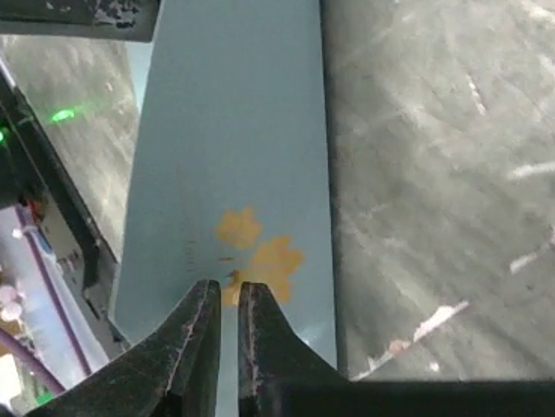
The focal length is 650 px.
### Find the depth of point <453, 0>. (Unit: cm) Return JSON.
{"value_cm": 11.5}

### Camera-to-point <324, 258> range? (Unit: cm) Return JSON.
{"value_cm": 16.9}

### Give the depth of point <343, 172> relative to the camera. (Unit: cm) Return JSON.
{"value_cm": 16.0}

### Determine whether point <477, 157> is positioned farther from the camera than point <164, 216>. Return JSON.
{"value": false}

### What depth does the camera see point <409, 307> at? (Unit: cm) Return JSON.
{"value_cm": 15.8}

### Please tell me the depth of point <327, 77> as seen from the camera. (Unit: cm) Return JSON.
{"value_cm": 15.1}

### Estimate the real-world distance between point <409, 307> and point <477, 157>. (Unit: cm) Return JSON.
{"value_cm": 4.8}

